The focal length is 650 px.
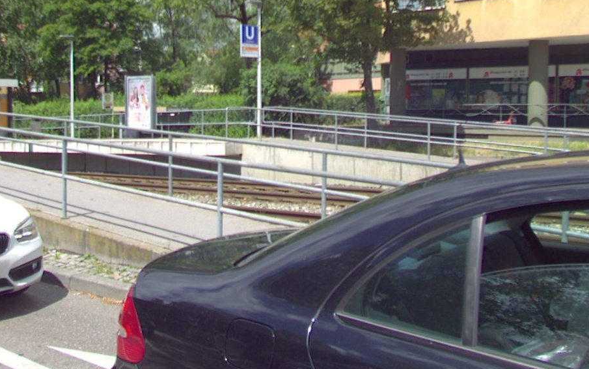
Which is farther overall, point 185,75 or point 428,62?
point 185,75

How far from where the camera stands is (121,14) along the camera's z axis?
52521 millimetres

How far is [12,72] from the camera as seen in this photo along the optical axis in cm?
5070

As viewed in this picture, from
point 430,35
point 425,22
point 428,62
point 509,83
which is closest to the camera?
point 425,22

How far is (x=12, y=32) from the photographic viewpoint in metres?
51.2

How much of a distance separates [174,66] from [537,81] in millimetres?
42664

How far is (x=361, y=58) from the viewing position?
2629 cm

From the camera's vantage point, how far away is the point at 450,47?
96.0 feet

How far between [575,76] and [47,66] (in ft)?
129

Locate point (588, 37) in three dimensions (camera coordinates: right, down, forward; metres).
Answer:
(11.04, -5.46, 25.75)

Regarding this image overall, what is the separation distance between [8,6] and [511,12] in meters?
38.7

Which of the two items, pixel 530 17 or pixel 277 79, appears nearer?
pixel 530 17

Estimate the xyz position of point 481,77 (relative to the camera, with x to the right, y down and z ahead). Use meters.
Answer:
(8.38, -4.75, 30.30)

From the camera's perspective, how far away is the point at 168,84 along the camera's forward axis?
5068cm

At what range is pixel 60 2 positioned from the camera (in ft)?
173

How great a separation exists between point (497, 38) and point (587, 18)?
3187 millimetres

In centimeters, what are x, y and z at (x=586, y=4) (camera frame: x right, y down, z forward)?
(1035, -630, 2420)

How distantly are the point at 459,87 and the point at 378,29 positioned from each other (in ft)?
18.0

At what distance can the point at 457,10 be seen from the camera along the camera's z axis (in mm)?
27065

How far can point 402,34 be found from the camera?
25985mm

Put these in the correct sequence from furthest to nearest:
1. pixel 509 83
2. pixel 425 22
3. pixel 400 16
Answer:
1. pixel 509 83
2. pixel 425 22
3. pixel 400 16

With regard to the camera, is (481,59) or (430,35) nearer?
(430,35)

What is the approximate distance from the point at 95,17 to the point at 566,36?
3560 centimetres
